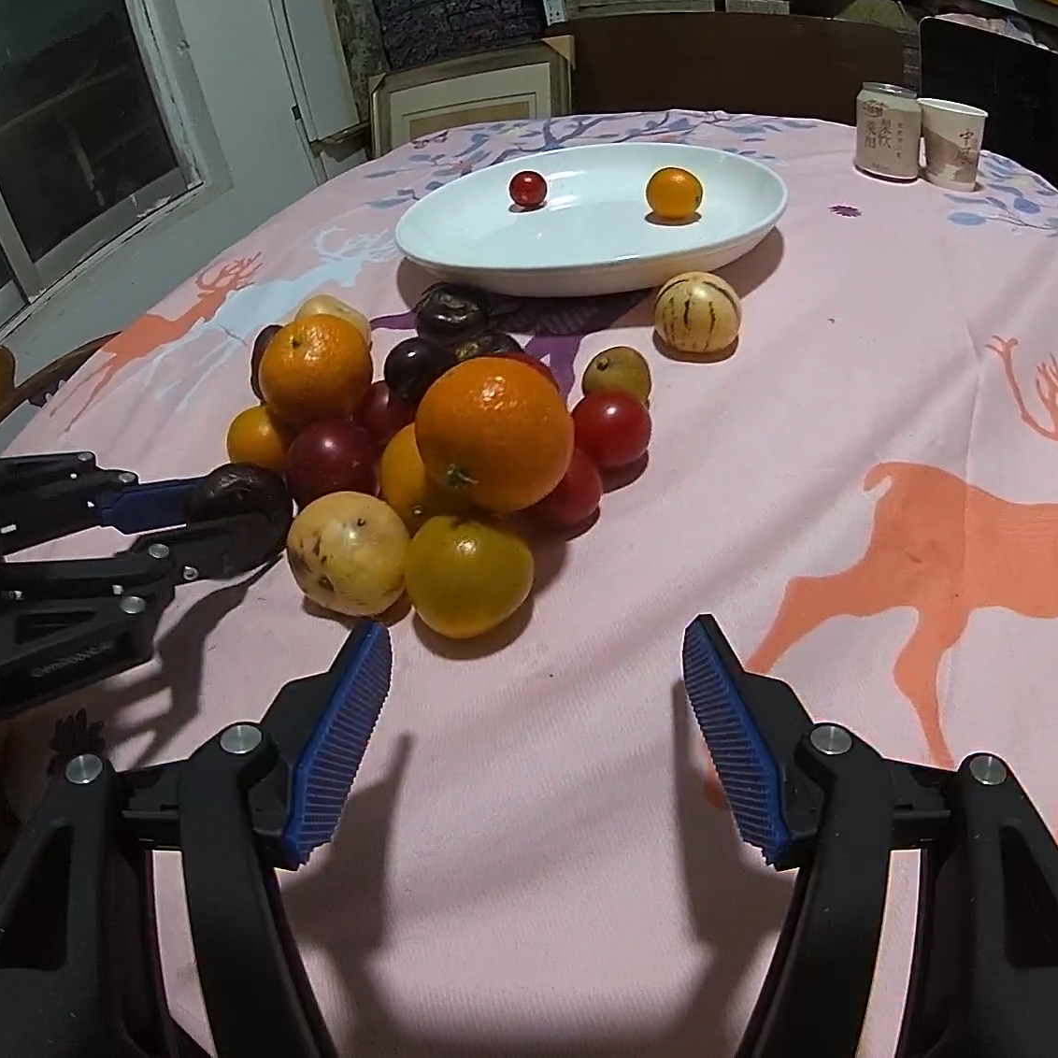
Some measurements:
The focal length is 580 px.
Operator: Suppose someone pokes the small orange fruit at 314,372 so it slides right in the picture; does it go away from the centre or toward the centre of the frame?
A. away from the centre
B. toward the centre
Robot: B.
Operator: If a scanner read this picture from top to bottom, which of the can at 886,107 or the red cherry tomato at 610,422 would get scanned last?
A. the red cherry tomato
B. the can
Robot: A.
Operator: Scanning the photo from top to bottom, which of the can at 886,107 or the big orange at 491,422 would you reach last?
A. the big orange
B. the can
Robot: A.
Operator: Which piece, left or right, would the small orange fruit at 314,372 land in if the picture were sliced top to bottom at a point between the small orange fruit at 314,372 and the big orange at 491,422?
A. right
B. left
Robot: B.
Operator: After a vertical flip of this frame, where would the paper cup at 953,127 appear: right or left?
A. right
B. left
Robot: A.
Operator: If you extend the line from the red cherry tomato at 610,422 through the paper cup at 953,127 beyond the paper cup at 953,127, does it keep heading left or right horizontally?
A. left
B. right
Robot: B.
